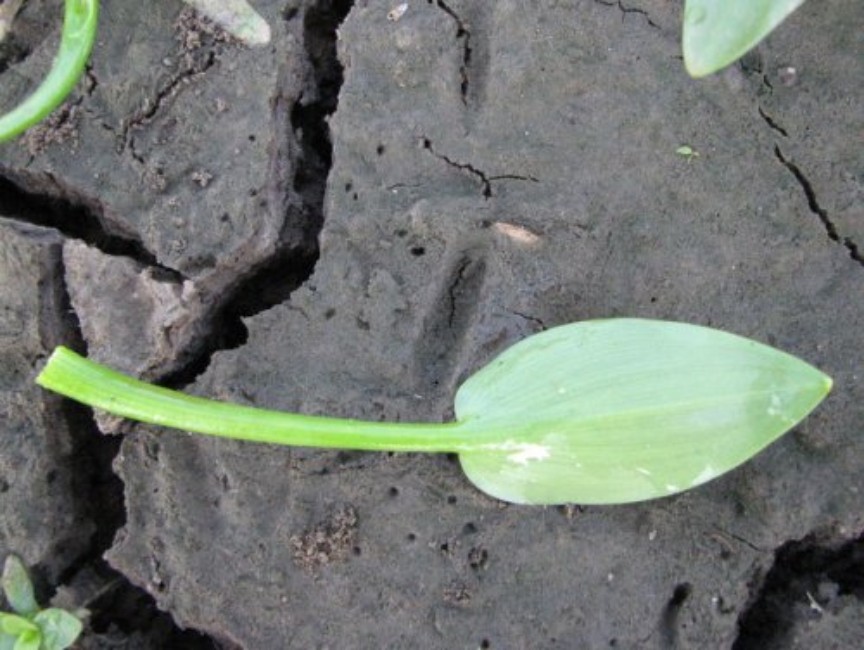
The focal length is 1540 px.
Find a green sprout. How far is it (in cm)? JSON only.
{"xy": [541, 408], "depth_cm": 20.6}
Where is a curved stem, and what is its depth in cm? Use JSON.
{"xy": [234, 415], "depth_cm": 20.5}
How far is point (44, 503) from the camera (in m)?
0.232
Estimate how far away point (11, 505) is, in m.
0.229
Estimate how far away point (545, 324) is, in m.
0.216
